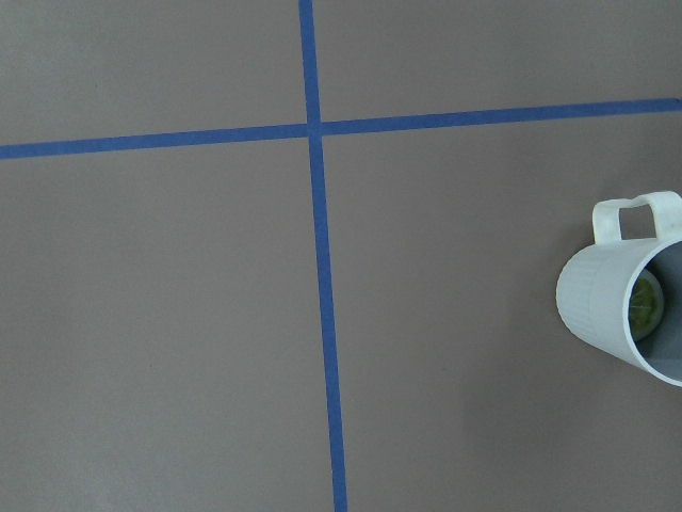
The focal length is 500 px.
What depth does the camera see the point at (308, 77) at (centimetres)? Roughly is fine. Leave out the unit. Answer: 36
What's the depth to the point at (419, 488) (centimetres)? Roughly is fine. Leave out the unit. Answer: 37
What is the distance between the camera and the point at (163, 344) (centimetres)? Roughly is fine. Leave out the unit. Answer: 37
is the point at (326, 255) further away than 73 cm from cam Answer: nope
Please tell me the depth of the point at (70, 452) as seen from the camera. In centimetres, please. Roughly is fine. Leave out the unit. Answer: 37
